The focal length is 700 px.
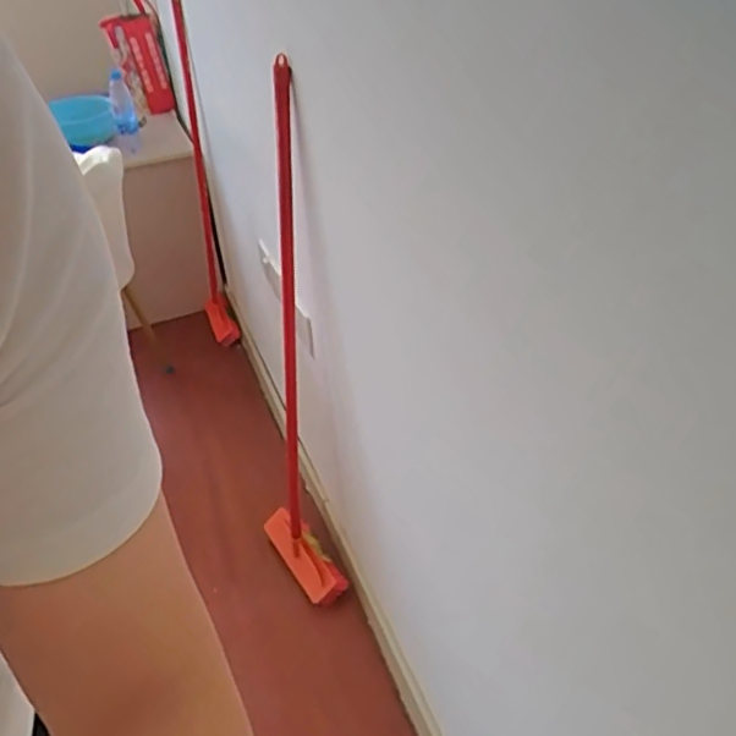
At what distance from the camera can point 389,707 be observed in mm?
1283

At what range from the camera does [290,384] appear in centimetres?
129.2

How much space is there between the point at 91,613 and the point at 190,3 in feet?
5.730

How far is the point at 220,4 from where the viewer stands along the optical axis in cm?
158.1

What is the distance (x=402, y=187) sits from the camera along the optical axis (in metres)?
0.882

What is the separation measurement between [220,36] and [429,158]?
1073 mm

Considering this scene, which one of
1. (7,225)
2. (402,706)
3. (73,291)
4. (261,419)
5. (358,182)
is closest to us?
(7,225)

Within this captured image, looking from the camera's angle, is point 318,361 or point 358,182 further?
point 318,361

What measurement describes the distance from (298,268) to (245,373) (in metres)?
1.006

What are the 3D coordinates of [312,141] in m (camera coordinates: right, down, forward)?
(-0.082, -0.333, 1.029)

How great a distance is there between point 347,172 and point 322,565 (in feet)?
2.803

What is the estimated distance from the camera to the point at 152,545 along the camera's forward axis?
30.6cm

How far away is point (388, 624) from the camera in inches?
51.18

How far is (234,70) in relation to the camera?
5.323 feet

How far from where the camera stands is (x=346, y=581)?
1481mm

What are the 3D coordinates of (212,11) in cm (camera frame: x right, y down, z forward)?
(-36.2, -82.7, 162.6)

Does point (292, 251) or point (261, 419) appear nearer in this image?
point (292, 251)

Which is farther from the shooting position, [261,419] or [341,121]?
[261,419]

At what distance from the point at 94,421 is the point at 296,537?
1280mm

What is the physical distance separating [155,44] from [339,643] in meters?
1.893

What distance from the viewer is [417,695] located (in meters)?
1.216

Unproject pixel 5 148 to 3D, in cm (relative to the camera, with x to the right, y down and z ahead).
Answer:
(-10.9, -6.6, 21.1)

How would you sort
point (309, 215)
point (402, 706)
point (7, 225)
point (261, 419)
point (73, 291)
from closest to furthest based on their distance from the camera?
point (7, 225)
point (73, 291)
point (309, 215)
point (402, 706)
point (261, 419)
